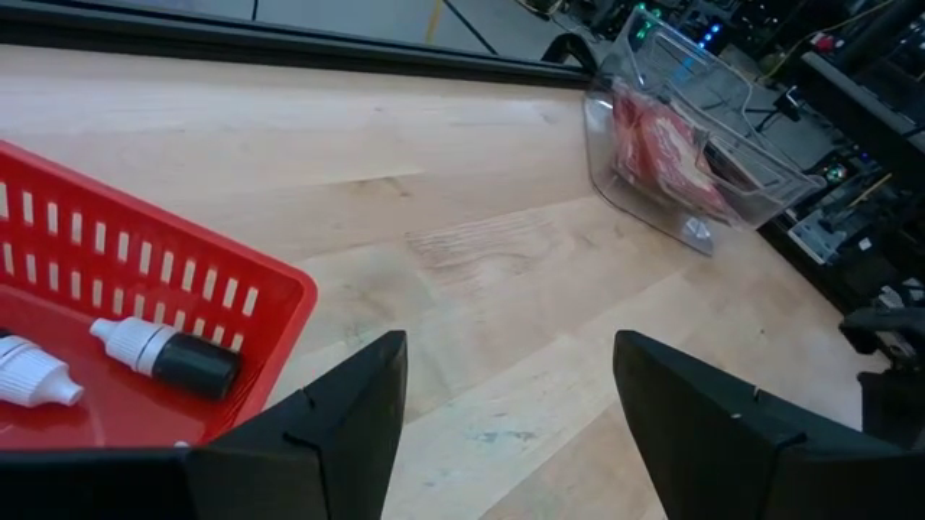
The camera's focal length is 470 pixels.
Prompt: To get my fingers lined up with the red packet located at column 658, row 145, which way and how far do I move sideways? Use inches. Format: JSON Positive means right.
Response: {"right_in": 6.7}

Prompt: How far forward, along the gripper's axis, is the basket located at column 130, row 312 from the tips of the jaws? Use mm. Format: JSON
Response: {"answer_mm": 52}

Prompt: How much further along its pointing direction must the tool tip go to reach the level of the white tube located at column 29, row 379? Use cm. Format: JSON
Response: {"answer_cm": 1.9}

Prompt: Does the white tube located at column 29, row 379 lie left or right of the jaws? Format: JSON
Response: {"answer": "left"}

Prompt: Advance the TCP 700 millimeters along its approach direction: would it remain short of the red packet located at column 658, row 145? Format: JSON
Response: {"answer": false}

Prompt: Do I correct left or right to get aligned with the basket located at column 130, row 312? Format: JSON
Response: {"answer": "left"}

